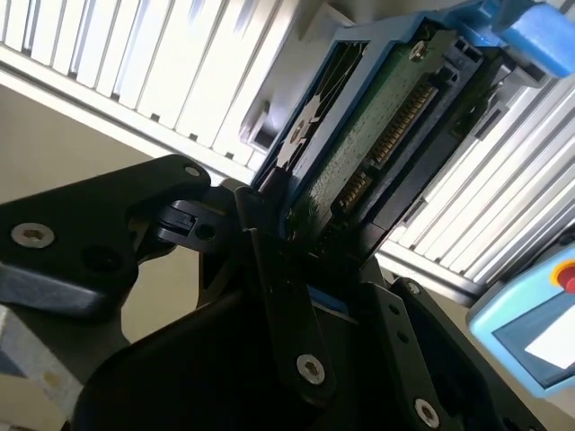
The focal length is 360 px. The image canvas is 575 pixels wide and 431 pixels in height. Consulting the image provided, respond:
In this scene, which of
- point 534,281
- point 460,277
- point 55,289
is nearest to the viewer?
point 55,289

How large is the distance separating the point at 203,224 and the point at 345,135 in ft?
0.185

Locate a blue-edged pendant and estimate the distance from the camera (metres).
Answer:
(530, 333), 0.433 metres

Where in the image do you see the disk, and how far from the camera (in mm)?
[377, 135], 104 mm

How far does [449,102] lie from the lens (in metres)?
0.095

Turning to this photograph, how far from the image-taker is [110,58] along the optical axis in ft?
1.092

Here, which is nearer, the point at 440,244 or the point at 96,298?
the point at 96,298

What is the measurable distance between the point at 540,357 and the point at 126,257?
554 mm

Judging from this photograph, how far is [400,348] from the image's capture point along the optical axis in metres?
0.083

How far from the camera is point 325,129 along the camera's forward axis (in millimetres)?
134

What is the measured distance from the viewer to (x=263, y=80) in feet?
1.104

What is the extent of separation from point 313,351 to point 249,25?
0.314 meters

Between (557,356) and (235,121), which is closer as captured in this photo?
(235,121)

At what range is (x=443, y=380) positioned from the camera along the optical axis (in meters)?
0.096

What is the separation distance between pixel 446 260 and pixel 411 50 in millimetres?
374

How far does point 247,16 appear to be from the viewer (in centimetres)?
31.1

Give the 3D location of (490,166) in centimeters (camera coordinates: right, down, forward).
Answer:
(21.3, -4.9, 36.6)

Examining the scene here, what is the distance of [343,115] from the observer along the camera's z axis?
124 mm

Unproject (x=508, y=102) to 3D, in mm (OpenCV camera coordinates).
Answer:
(209, -105, 332)
